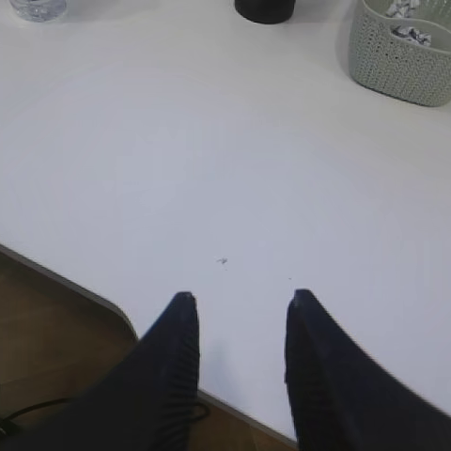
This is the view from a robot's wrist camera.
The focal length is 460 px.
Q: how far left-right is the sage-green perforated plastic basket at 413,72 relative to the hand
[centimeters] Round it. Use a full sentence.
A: The TCP must translate sideways to align with the sage-green perforated plastic basket, by 19 cm to the right.
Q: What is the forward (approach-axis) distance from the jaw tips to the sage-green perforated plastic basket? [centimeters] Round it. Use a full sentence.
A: Along the gripper's pointing direction, the sage-green perforated plastic basket lies ahead of the fingertips by 40 cm.
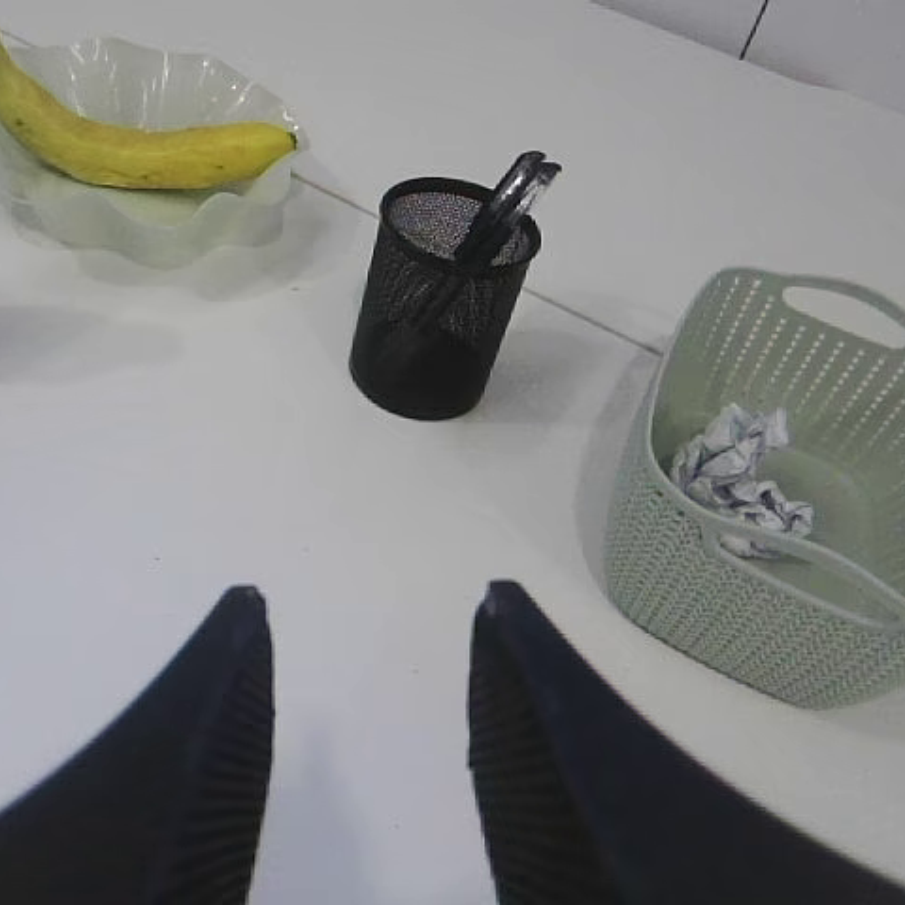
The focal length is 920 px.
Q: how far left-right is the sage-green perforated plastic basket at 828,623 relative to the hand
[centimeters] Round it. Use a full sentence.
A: The TCP must translate sideways to align with the sage-green perforated plastic basket, by 18 cm to the right.
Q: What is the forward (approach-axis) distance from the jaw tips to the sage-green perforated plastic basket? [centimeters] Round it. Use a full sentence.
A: Along the gripper's pointing direction, the sage-green perforated plastic basket lies ahead of the fingertips by 19 cm.
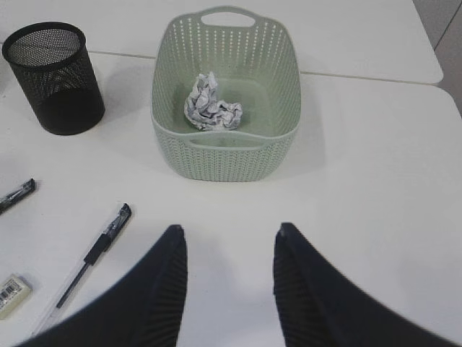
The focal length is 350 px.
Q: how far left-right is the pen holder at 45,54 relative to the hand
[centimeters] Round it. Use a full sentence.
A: The TCP must translate sideways to align with the pen holder at 45,54, by 21 cm to the left.
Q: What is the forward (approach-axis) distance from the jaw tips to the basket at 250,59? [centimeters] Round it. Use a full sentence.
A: Along the gripper's pointing direction, the basket at 250,59 lies ahead of the fingertips by 40 cm.
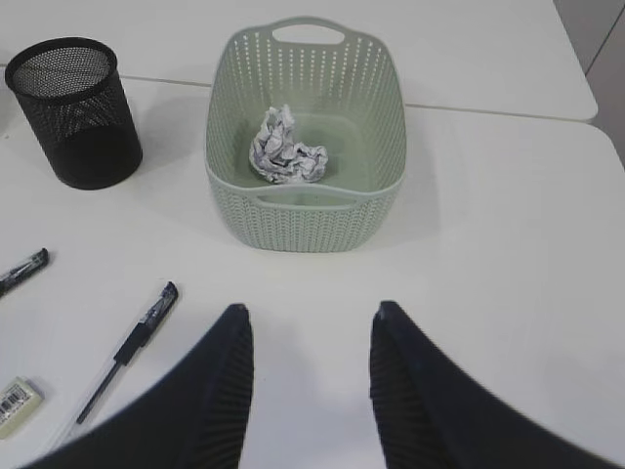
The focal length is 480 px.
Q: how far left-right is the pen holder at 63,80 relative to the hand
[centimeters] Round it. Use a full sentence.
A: The TCP must translate sideways to align with the pen holder, by 21 cm to the left.
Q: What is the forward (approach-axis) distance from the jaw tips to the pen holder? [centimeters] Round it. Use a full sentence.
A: Along the gripper's pointing direction, the pen holder lies ahead of the fingertips by 35 cm.
